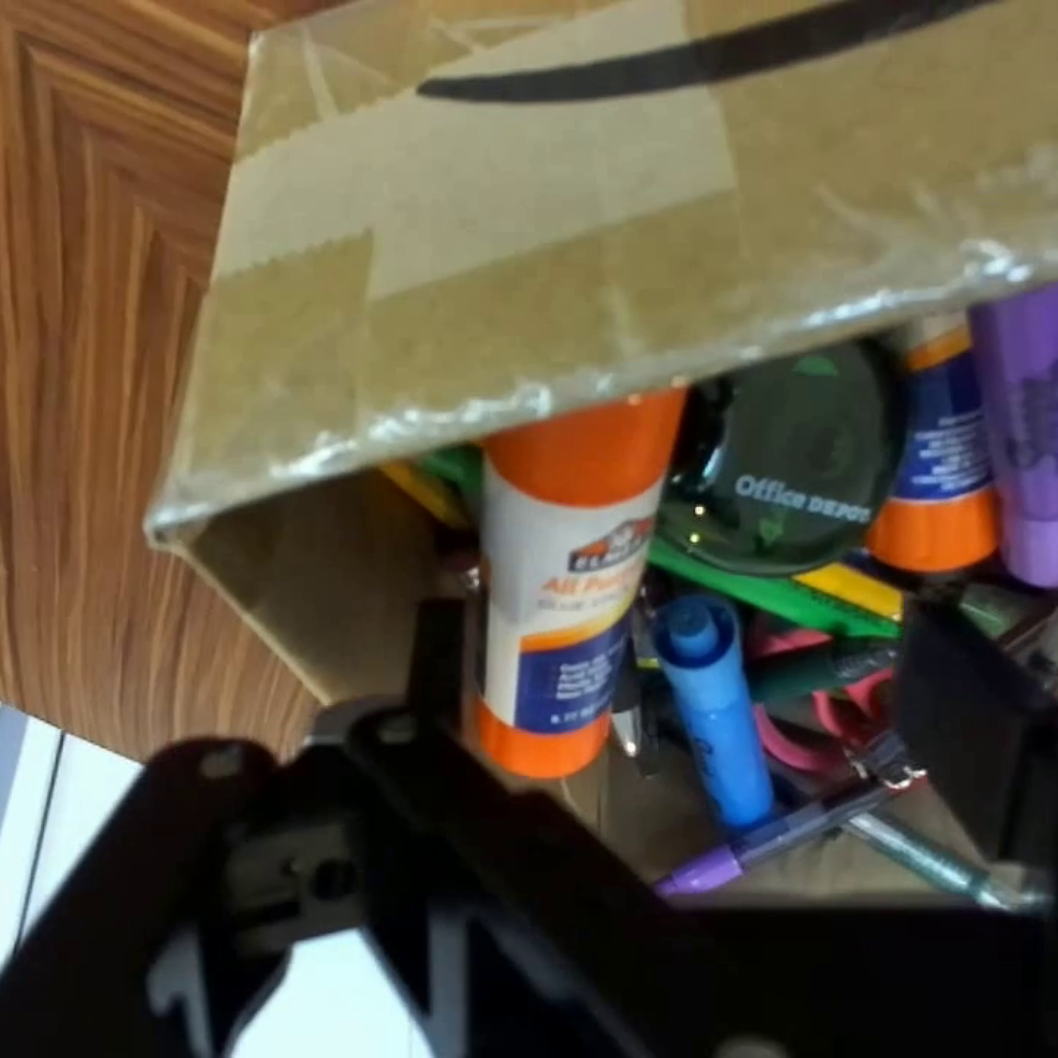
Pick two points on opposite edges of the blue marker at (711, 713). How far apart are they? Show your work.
Physical span: about 1.6 cm
Opposite edges: (682, 719), (751, 706)
Apparent span = sqrt((751 - 682)^2 + (719 - 706)^2) = 70 px
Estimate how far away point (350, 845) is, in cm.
11.5
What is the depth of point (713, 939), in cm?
8.0
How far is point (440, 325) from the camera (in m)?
0.129
